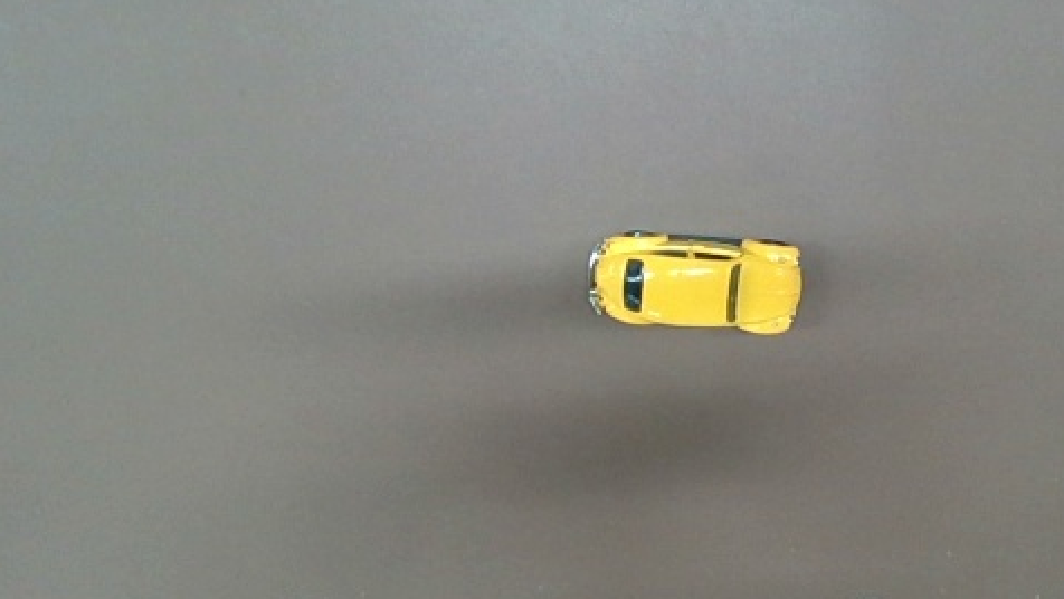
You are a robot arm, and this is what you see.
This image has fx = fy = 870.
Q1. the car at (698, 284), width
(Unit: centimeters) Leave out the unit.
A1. 4.5

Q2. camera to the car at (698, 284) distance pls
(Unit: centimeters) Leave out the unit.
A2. 42.6

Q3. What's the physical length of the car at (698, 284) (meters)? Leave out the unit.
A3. 0.109

